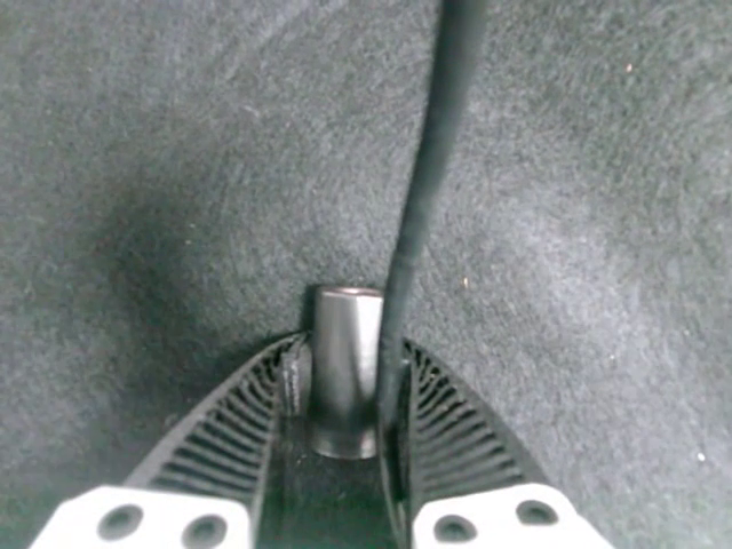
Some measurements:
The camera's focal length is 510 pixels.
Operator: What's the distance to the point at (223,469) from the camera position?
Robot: 8.2 cm or so.
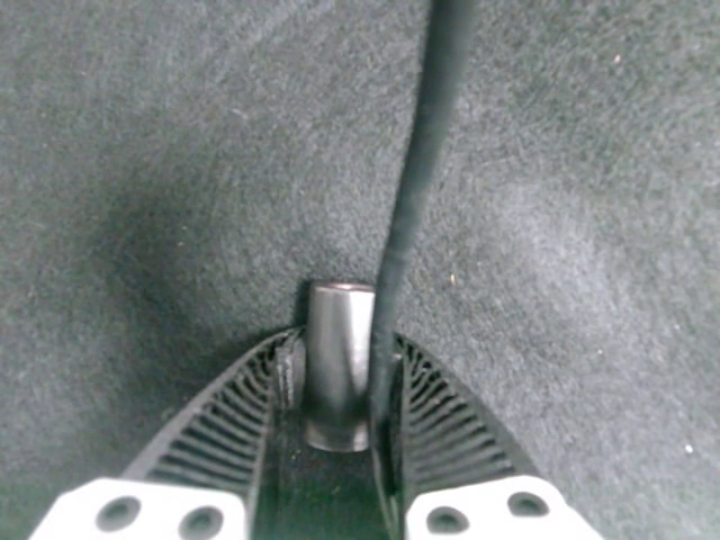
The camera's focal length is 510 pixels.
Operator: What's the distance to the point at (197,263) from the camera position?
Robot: 12.7 cm or so.
